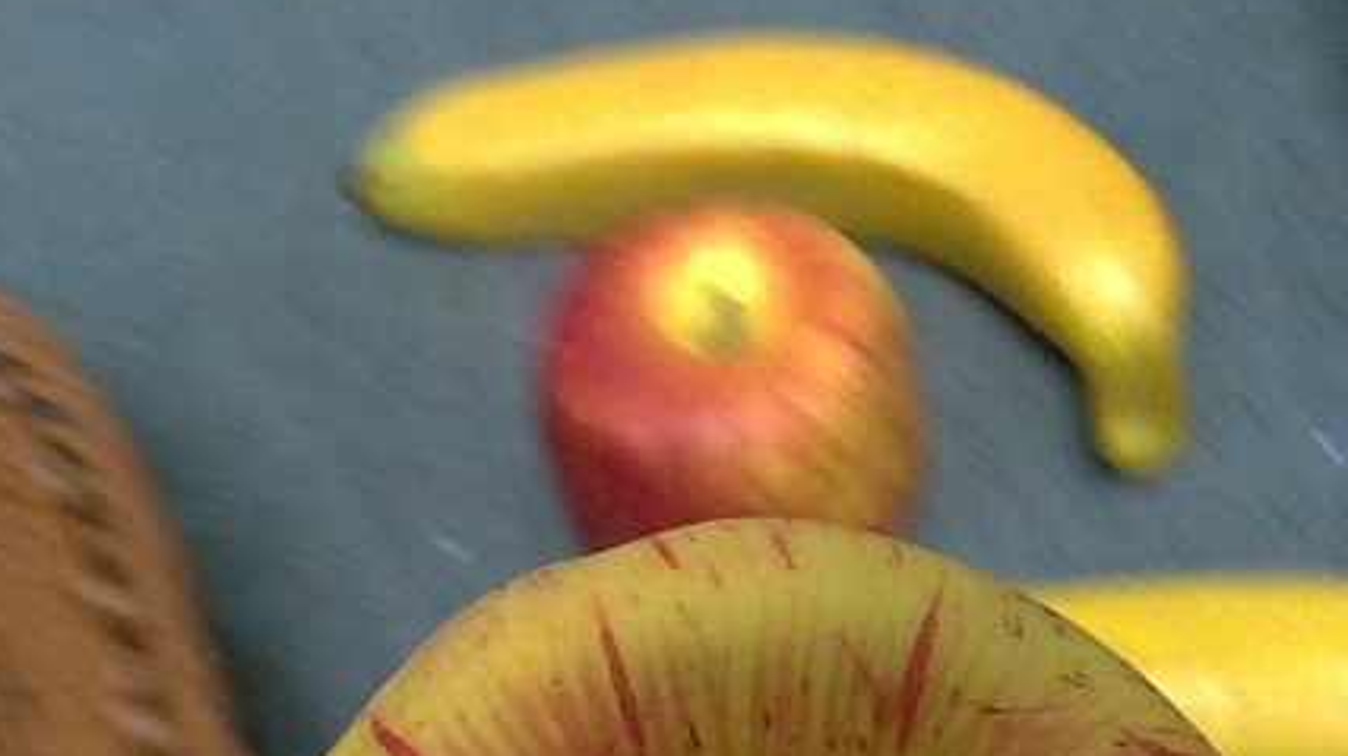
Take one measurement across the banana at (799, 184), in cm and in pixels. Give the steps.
Physical size ≈ 16.0 cm
Edges: (479, 76), (1181, 313)
Apparent size = √((1181 − 479)² + (313 − 76)²) = 741 px
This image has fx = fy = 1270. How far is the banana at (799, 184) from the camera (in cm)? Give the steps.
Depth = focal length × physical size / apparent size = 1270 × 16.0 / 741 = 27.4 cm
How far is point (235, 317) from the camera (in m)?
0.30
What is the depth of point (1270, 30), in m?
0.32
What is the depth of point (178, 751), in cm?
15.9
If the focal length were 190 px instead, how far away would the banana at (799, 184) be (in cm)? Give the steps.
Depth = focal length × physical size / apparent size = 190 × 16.0 / 741 = 4.1 cm
